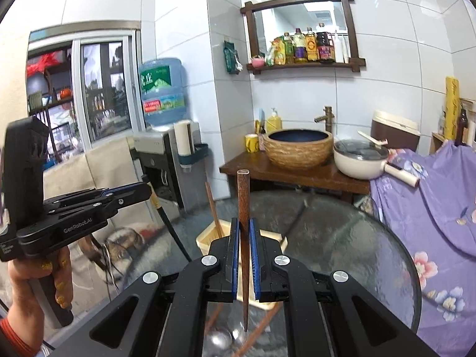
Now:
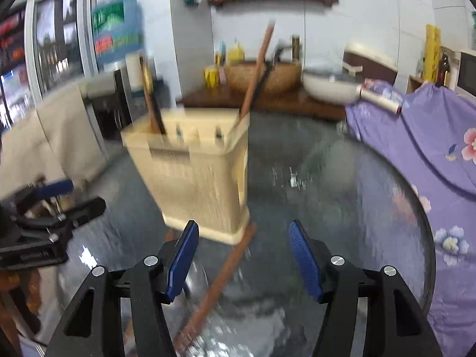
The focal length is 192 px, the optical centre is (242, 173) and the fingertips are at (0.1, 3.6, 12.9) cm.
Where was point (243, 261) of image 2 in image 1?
[273, 319]
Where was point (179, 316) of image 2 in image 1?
[224, 354]
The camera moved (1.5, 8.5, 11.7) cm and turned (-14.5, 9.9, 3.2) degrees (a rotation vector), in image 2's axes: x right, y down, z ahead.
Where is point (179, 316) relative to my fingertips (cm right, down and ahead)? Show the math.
Same point in image 1: (224, 354)
Lens distortion: too large to triangulate
Estimated depth ≈ 17.4 cm
Right of the camera ≈ -7.7 cm
Down from the camera ≈ 17.3 cm
From the fingertips = (right, down, depth) - fingertips = (-7.7, 17.3, 17.4) - (0.1, 3.6, 12.9) = (-7.8, 13.7, 4.5) cm
Would the fingertips close on that exact spot? no
